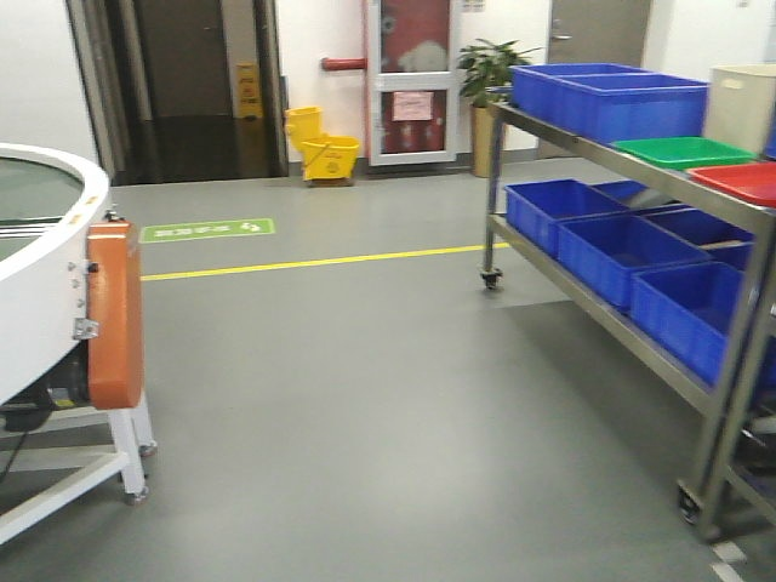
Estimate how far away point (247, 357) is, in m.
2.314
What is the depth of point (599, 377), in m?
2.250
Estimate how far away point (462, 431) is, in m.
1.963
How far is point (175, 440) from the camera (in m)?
1.947
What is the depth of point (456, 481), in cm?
176.0
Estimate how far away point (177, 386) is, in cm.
227.7
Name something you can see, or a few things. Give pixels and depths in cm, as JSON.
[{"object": "white round conveyor machine", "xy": [61, 435], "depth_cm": 187.2}, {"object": "blue bin lower cart", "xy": [616, 247], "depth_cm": 228.0}, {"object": "blue bin lower cart front", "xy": [691, 318], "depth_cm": 160.0}, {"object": "red plastic tray", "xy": [737, 178], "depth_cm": 156.6}, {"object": "orange motor cover", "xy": [115, 357], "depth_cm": 138.2}, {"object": "blue bin on cart top", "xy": [606, 102], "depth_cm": 195.3}]
